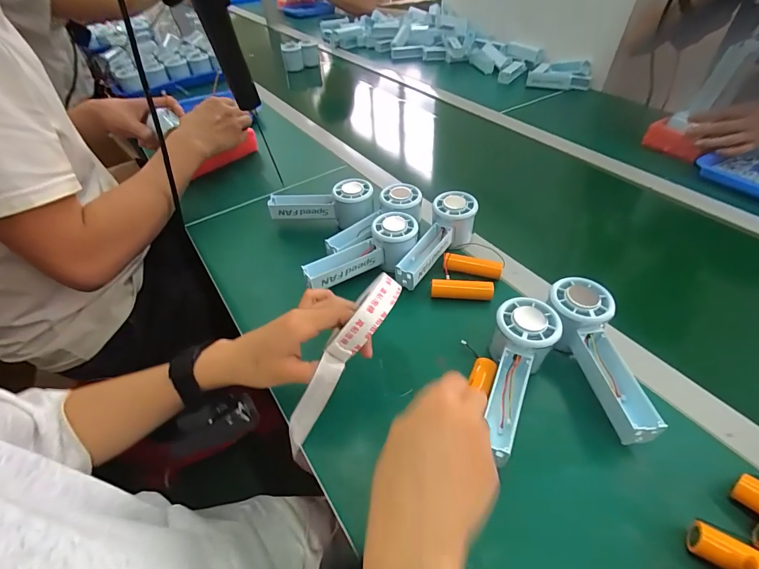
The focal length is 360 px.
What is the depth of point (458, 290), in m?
0.42
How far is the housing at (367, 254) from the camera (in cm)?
44.7
